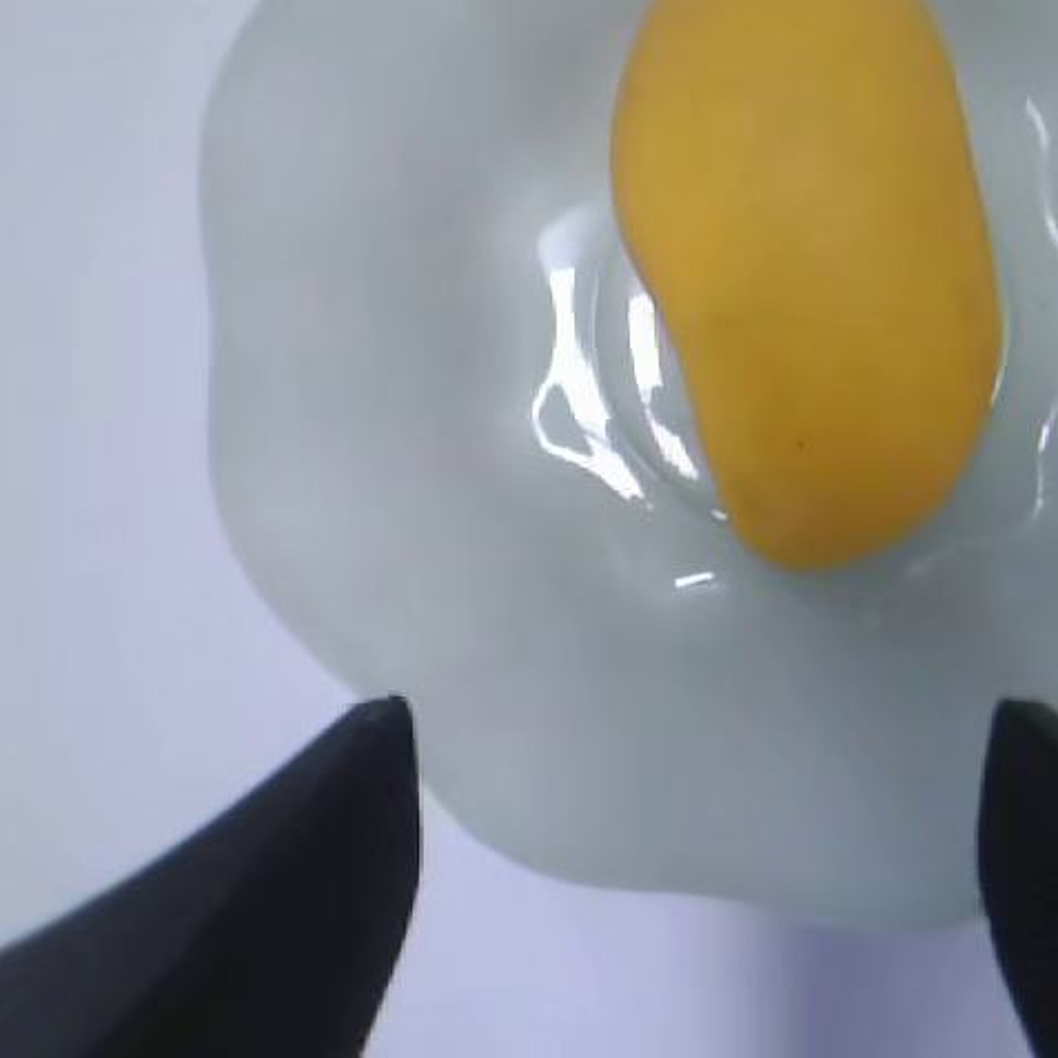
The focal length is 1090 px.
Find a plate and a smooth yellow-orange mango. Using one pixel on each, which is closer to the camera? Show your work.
Plate: at (466, 493), depth: about 22.5 cm
Smooth yellow-orange mango: at (801, 220), depth: about 18.5 cm
Depths: 18.5 < 22.5
Closer: smooth yellow-orange mango
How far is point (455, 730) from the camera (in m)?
0.22
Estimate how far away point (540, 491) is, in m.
0.24
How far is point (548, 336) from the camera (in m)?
0.24
